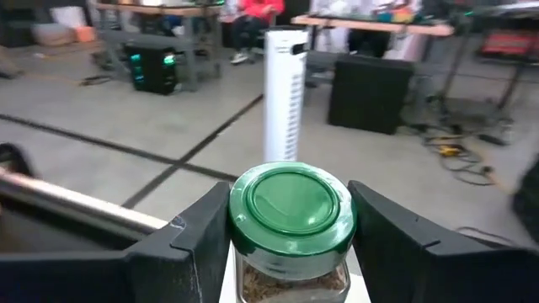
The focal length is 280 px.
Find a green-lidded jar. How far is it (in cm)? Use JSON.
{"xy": [290, 206], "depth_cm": 9.0}
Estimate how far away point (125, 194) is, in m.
1.591
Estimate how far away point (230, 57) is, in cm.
427.8
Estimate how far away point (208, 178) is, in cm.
174.2
